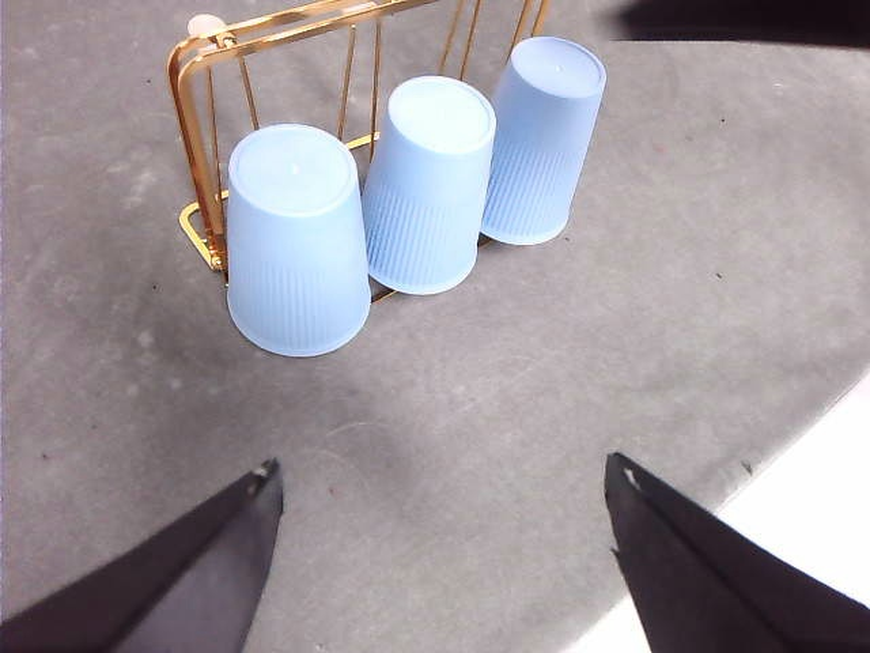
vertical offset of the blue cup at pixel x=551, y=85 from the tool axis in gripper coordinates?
77 mm up
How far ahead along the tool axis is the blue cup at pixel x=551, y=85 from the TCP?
about 260 mm
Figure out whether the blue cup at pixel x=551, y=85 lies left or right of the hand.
right
